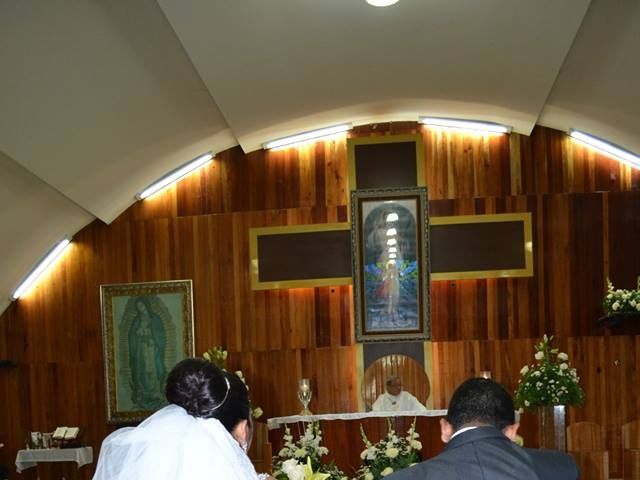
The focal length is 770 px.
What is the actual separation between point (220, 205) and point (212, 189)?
0.22m

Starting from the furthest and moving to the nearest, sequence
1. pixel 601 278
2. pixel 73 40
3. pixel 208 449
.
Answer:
pixel 601 278 → pixel 73 40 → pixel 208 449

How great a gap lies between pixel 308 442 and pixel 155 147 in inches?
155

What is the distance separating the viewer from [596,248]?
871cm

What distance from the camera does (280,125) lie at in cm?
841

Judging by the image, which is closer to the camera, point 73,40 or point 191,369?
point 191,369

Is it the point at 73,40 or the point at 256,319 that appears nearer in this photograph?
the point at 73,40

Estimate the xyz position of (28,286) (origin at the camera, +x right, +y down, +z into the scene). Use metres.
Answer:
(-3.57, 0.57, 9.38)

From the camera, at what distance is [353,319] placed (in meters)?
8.91

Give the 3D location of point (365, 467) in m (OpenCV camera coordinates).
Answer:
(0.29, 1.44, 4.83)

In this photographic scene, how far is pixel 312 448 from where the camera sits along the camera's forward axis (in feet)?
17.3

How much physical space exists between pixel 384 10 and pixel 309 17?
56 cm

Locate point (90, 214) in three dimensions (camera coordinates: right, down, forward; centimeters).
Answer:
(-276, -31, 921)

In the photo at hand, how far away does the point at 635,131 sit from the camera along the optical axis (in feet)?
25.2

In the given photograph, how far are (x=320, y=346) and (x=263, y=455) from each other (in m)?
1.56

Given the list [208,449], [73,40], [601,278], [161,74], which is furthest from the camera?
[601,278]

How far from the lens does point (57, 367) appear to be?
9367mm

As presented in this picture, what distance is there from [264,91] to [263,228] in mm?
2227

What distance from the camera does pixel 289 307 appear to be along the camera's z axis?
29.7 feet

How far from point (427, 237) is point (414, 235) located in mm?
155

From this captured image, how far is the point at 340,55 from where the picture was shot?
21.6 feet

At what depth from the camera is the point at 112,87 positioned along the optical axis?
20.8 ft
